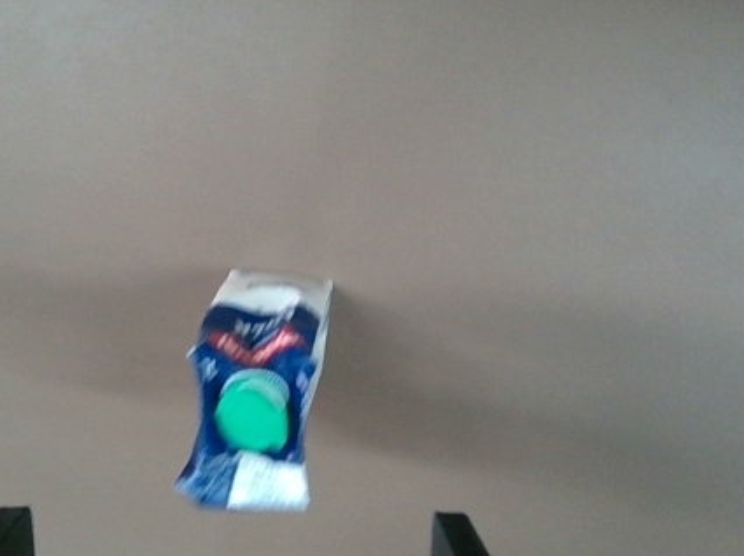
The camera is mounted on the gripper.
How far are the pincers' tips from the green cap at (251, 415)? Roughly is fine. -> 13cm
